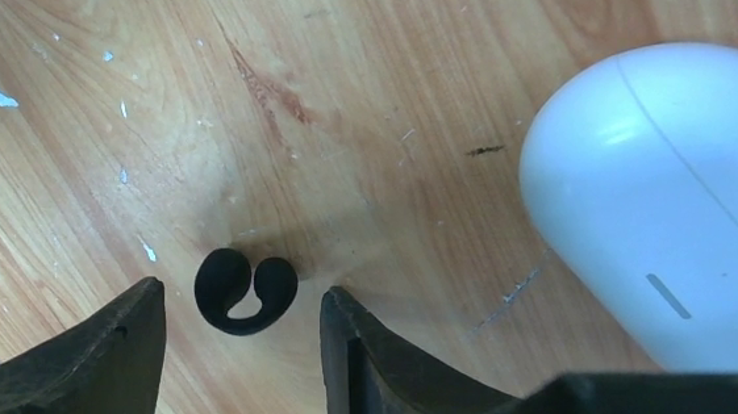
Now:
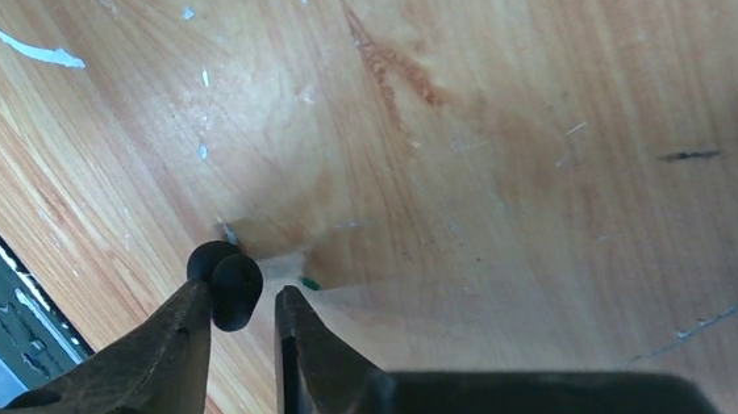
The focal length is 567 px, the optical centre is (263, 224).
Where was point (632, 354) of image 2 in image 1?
[476, 321]
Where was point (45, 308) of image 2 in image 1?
out of view
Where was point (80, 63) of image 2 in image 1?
[14, 103]
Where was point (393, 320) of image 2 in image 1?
[293, 316]
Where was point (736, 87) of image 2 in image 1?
[502, 97]
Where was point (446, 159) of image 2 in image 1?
[319, 167]
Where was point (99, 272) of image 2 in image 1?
[28, 304]
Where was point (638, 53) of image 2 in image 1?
[438, 75]
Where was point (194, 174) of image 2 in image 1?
[116, 197]
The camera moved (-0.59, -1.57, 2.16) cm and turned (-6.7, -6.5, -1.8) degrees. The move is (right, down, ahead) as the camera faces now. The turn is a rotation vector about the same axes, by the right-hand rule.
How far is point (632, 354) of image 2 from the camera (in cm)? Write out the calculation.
In image 1: (476, 321)
Lens distortion: small
Without the rotation = (476, 321) rotated by (6.7, 6.5, 1.8) degrees = (547, 265)
Shift in y = 265 − 354 = -89 px
Pixels from centre = 265 − 224 = 41 px
Depth = (focal length × move down − pixels from centre × move ahead) / shift = (567 × (-1.57) − 41 × 2.16) / (-89) = (-890.19 − 88.56) / (-89) = -978.75 / (-89) = 11.0 cm
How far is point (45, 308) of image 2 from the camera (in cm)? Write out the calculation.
In image 1: out of view, so can't triangulate
Estimated depth ≈ 27.2 cm
